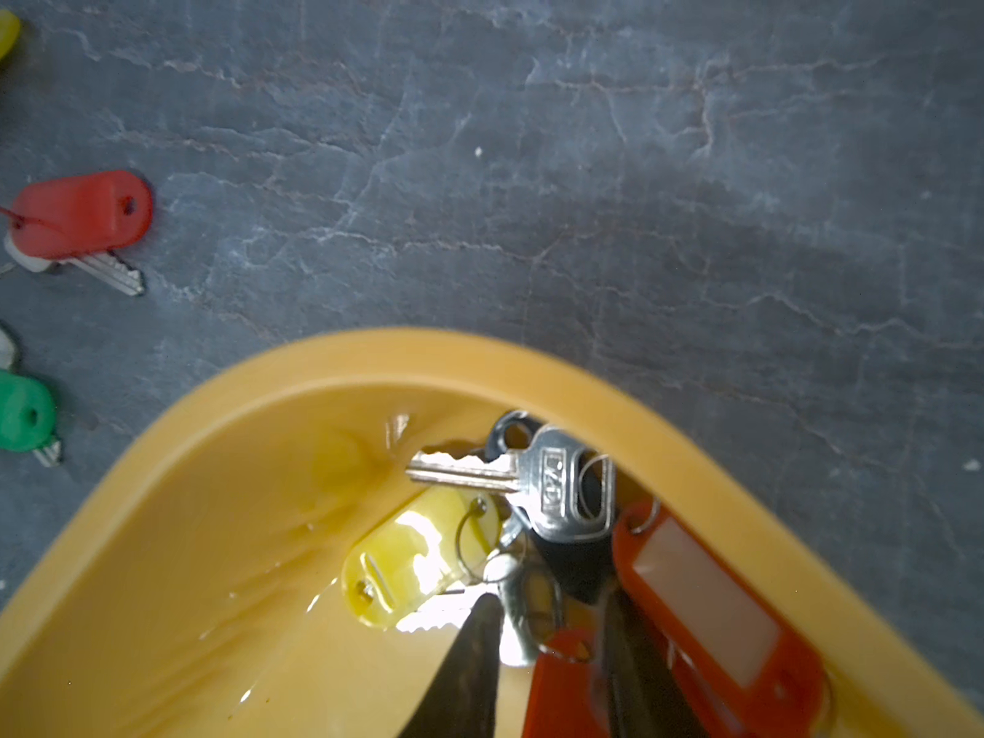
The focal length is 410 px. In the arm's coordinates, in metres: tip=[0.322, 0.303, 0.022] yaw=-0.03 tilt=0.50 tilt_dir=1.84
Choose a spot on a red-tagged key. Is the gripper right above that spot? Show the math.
Red-tagged key: at (750, 667)
Going straight down, the gripper lands at: (556, 593)
Gap right in the image ≈ 0.042 m
Gap up in the image ≈ -0.008 m
Image right, in the arm's axes = (cos(yaw), sin(yaw)) = (cos(-0.03), sin(-0.03)) = (1.000, -0.030)
Image up, in the arm's axes = (-sin(yaw), cos(yaw)) = (0.030, 1.000)
Move = gap right * image right + gap up * image up = 0.042 * (1.000, -0.030) + (-0.008) * (0.030, 1.000) = (0.042, -0.009) m
Target = tip + move = (0.322, 0.303) + (0.042, -0.009) = (0.364, 0.294) m
Length of the move = sqrt(0.042^2 + (-0.009)^2) = 0.043 m
Lined up (within 0.02 m)? 0.043 >= 0.02, so no
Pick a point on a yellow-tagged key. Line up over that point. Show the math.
Yellow-tagged key: at (401, 564)
Going straight down, the gripper lands at: (556, 593)
Gap right in the image ≈ -0.040 m
Gap up in the image ≈ 0.003 m
Image right, in the arm's axes = (cos(yaw), sin(yaw)) = (cos(-0.03), sin(-0.03)) = (1.000, -0.030)
Image up, in the arm's axes = (-sin(yaw), cos(yaw)) = (0.030, 1.000)
Move = gap right * image right + gap up * image up = -0.040 * (1.000, -0.030) + 0.003 * (0.030, 1.000) = (-0.040, 0.004) m
Target = tip + move = (0.322, 0.303) + (-0.040, 0.004) = (0.282, 0.307) m
Length of the move = sqrt((-0.040)^2 + 0.004^2) = 0.040 m
Lined up before the move (within 0.02 m)? 0.040 >= 0.02, so no
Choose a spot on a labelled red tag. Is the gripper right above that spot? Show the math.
Labelled red tag: at (90, 213)
Going straight down, the gripper lands at: (556, 593)
Gap right in the image ≈ -0.146 m
Gap up in the image ≈ 0.094 m
Image right, in the arm's axes = (cos(yaw), sin(yaw)) = (cos(-0.03), sin(-0.03)) = (1.000, -0.030)
Image up, in the arm's axes = (-sin(yaw), cos(yaw)) = (0.030, 1.000)
Move = gap right * image right + gap up * image up = -0.146 * (1.000, -0.030) + 0.094 * (0.030, 1.000) = (-0.143, 0.098) m
Target = tip + move = (0.322, 0.303) + (-0.143, 0.098) = (0.179, 0.401) m
Length of the move = sqrt((-0.143)^2 + 0.098^2) = 0.173 m
Lined up (within 0.02 m)? 0.173 >= 0.02, so no
